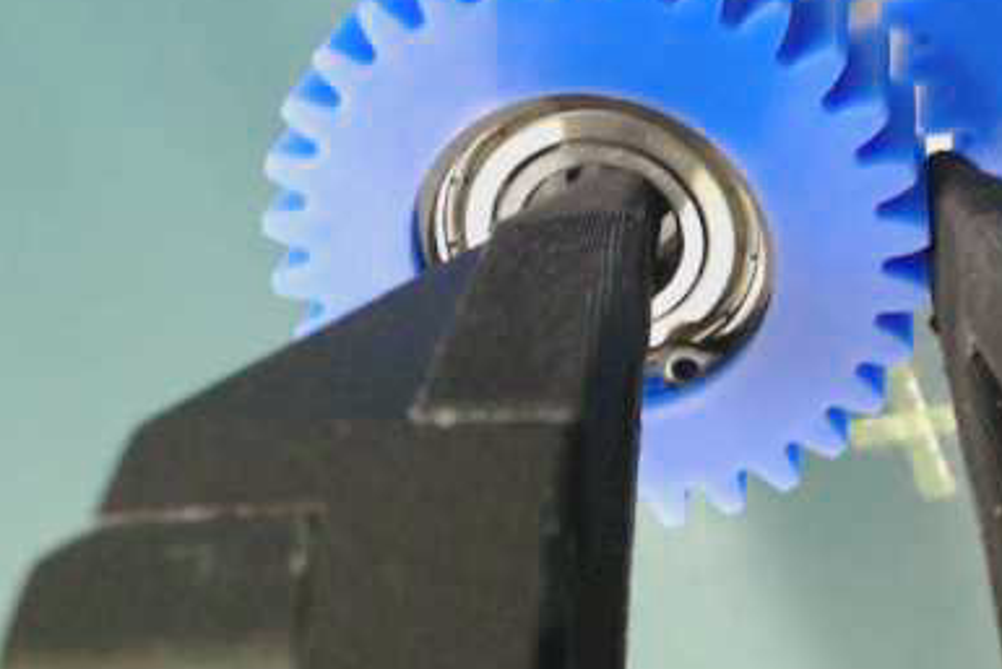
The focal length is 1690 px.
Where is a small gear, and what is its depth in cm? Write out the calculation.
Pixel: (540, 42)
Endpoints: (342, 24), (909, 321)
Apparent span = √((909 − 342)² + (321 − 24)²) = 640 px
Actual span ≈ 6.5 cm
Distance = focal length × actual span ÷ apparent span = 1690 × 6.5 ÷ 640 = 17.2 cm
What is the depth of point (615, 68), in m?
0.16
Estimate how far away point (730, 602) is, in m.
0.28
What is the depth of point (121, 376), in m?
0.28
